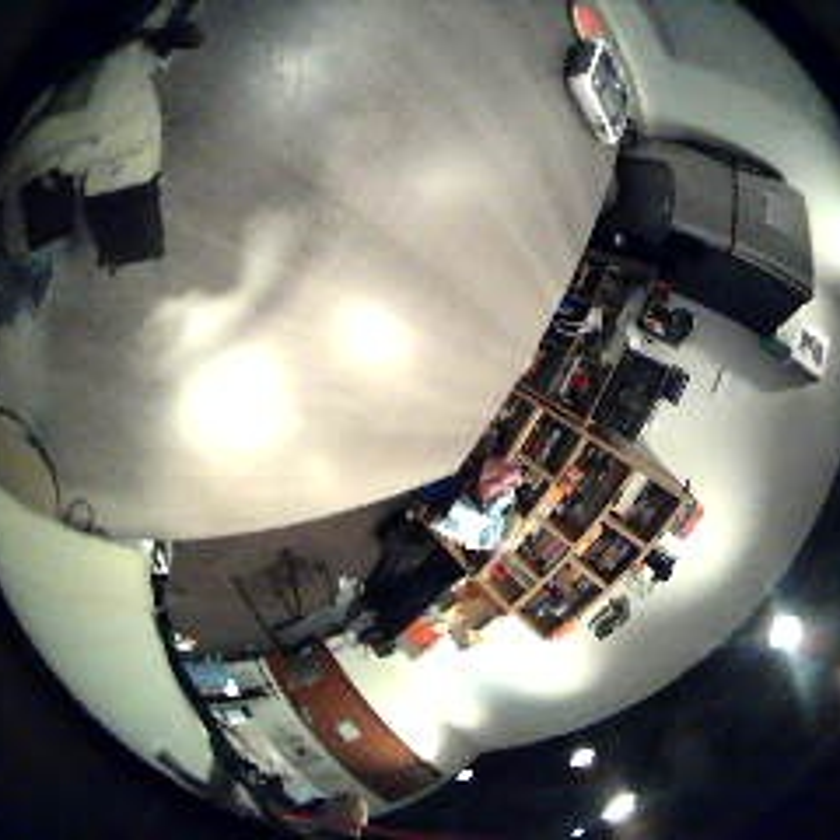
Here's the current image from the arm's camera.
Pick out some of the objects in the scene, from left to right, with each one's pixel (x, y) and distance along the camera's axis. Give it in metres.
ceiling light: [232, 407]; 0.184 m
red object: [498, 474]; 1.302 m
wooden bookshelf: [593, 502]; 1.513 m

